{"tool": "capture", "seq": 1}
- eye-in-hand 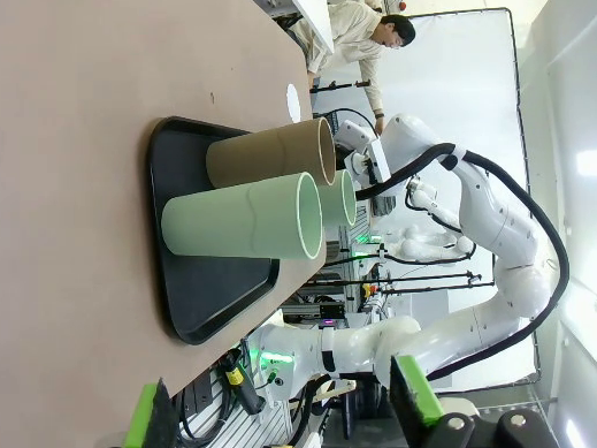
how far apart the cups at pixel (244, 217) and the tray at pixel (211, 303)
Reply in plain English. The distance is about 0.17m.
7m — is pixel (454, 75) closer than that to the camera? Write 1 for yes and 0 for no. 1
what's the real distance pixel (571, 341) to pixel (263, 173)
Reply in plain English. Just about 3.83m.
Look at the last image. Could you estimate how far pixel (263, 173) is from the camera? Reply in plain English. Looks like 0.51m.
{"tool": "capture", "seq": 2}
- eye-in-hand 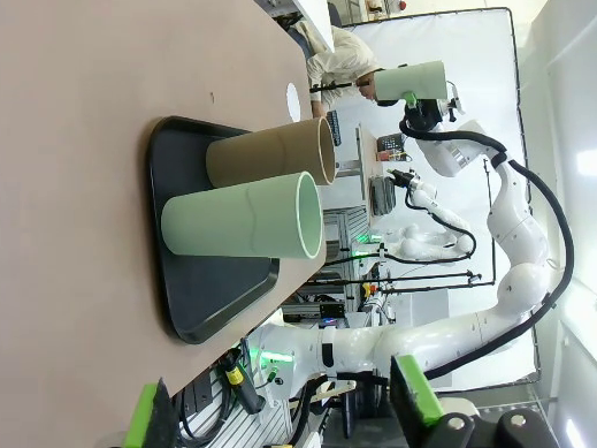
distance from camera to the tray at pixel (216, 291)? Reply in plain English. 0.54m or so.
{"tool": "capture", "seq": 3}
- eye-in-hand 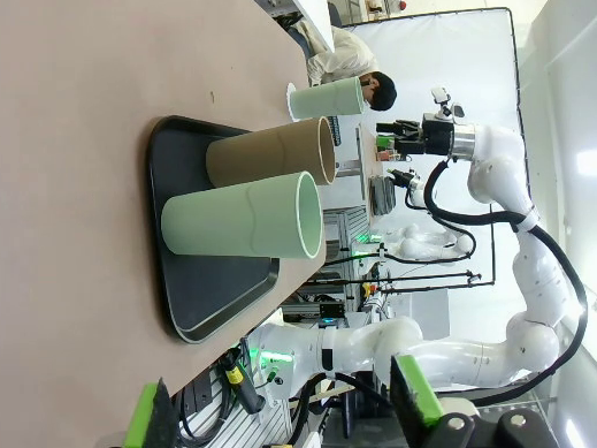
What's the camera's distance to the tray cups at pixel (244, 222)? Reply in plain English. Somewhere near 0.39m.
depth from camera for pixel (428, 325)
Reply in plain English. Somewhere near 2.46m.
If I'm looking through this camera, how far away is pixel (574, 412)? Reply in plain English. Close to 2.88m.
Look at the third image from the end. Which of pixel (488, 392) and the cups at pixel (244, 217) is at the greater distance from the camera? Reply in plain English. The more distant is pixel (488, 392).
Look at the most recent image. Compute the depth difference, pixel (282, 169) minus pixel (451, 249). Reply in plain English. Around -1.79m, I think.
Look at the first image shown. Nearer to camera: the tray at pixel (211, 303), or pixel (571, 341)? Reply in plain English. The closer one is the tray at pixel (211, 303).
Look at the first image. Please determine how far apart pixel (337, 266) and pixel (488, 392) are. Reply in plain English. 2.49m
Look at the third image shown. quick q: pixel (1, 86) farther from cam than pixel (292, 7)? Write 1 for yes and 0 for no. 0
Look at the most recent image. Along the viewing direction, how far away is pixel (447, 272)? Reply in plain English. 2.72m or so.
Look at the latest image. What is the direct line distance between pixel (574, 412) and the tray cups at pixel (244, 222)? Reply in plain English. Looks like 3.93m.
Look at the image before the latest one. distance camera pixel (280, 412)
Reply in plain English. Its depth is about 1.11m.
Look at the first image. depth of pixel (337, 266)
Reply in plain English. It's roughly 2.43m from the lens.
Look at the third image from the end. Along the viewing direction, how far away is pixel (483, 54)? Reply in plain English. Looks like 3.10m.
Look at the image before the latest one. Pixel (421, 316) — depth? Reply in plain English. Around 2.53m.
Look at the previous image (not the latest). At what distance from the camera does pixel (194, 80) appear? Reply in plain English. It's 0.52m away.
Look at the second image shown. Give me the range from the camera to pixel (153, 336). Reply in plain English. About 0.41m.
